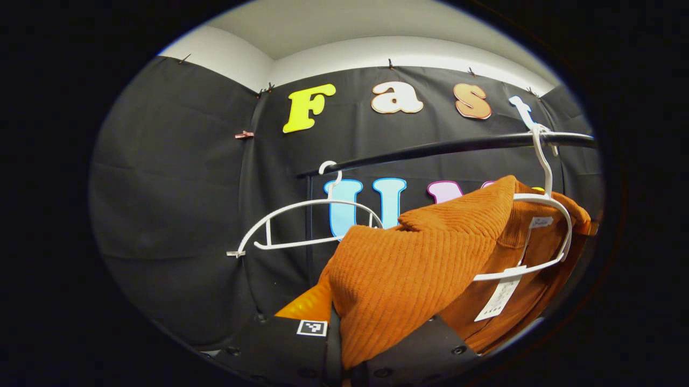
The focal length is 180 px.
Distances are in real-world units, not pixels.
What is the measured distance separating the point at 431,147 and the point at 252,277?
1.076 m

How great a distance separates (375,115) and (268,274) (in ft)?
3.546

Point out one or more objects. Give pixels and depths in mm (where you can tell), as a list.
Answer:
- black rail (441, 149): 187 mm
- white hanger (568, 227)
- orange ribbed garment (419, 268)

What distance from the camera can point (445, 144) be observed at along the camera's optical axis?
0.182 metres

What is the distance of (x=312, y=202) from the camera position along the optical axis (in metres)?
0.330

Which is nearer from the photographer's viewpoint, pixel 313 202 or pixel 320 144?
pixel 313 202

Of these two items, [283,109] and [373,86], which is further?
[283,109]

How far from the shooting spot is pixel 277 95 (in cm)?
86.6

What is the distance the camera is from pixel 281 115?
830 mm

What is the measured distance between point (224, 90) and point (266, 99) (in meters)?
0.321

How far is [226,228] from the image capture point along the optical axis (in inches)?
29.61

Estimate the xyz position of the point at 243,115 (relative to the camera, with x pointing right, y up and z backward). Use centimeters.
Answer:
(-63.6, 58.5, -83.6)

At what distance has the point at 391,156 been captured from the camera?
0.248 meters

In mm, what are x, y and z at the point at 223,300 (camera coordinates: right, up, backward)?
(-662, -642, -600)

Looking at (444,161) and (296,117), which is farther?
(296,117)

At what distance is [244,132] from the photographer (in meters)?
0.842

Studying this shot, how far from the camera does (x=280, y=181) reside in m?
0.804

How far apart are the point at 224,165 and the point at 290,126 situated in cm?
43.5
